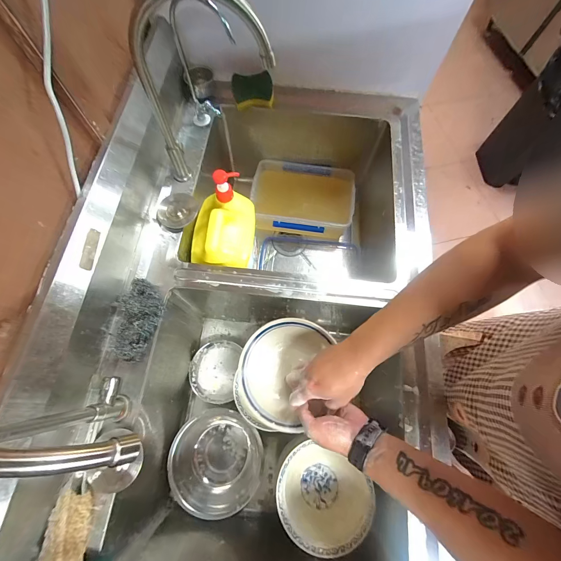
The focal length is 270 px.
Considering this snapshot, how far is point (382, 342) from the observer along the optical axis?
1.212 ft

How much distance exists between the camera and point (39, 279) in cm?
39.9

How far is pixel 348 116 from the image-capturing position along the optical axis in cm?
69.0

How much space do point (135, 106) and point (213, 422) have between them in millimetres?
714

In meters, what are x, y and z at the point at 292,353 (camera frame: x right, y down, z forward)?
(0.022, 0.133, 0.497)

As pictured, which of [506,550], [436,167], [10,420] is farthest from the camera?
[436,167]

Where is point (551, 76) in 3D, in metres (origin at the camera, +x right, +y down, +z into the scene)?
(1.058, -0.796, 1.061)

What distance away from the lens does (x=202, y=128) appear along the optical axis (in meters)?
0.683

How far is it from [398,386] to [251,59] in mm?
863

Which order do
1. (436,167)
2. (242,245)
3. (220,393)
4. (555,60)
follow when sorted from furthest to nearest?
(436,167) > (555,60) > (220,393) > (242,245)

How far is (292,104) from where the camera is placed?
0.697m

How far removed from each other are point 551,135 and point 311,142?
1445 millimetres

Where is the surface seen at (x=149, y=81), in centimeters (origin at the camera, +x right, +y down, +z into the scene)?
(-21.1, -32.0, 43.6)

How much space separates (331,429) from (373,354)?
12.8 centimetres

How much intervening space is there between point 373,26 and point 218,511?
1.251m

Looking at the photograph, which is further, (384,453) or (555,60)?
(555,60)

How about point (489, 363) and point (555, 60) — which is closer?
point (489, 363)

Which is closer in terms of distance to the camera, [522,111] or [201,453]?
[201,453]

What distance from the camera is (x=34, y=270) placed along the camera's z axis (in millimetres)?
395

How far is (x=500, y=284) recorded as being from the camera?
323mm

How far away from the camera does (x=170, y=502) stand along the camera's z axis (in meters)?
0.626

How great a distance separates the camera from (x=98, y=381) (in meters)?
0.452

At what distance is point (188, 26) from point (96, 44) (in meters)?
0.304
